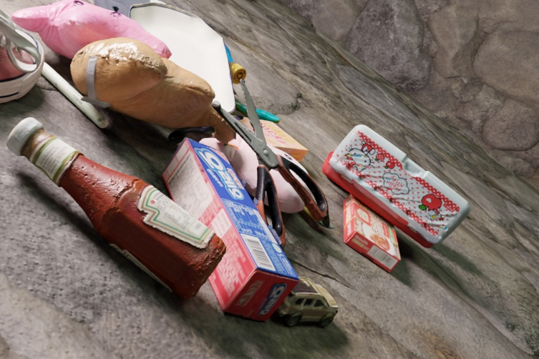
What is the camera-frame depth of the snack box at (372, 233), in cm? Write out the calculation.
Edge pixels: (343, 215), (400, 258)
Actual size across the line of sight ≈ 10.2 cm
Apparent size = √((400 − 343)² + (258 − 215)²) = 71 px
Focal length ≈ 660 px
Depth = focal length × actual size / apparent size = 660 × 10.2 / 71 = 94.8 cm
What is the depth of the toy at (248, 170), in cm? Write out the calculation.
Edge pixels: (199, 141), (299, 196)
Actual size across the line of sight ≈ 14.8 cm
Apparent size = √((299 − 199)² + (196 − 141)²) = 114 px
Depth = focal length × actual size / apparent size = 660 × 14.8 / 114 = 85.7 cm
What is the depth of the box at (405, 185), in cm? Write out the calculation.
Edge pixels: (338, 144), (455, 229)
Actual size across the line of sight ≈ 21.4 cm
Apparent size = √((455 − 338)² + (229 − 144)²) = 145 px
Depth = focal length × actual size / apparent size = 660 × 21.4 / 145 = 97.4 cm
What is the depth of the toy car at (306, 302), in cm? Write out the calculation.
Edge pixels: (318, 284), (287, 326)
Actual size across the line of sight ≈ 5.1 cm
Apparent size = √((318 − 287)² + (326 − 284)²) = 52 px
Depth = focal length × actual size / apparent size = 660 × 5.1 / 52 = 64.7 cm
